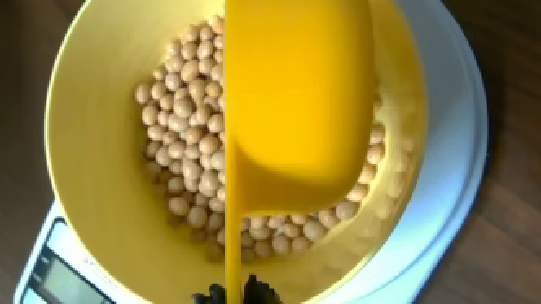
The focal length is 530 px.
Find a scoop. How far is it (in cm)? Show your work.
Position in the image: (299, 20)
Edge pixels: (225, 130), (369, 130)
Size in pixels = 369 - 225 = 144 px
Real size ≈ 2.8 cm
Depth = focal length * real size / size in pixels = 530 * 2.8 / 144 = 10.3 cm
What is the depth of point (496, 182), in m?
0.20
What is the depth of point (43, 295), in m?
0.25
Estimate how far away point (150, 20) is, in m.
0.19
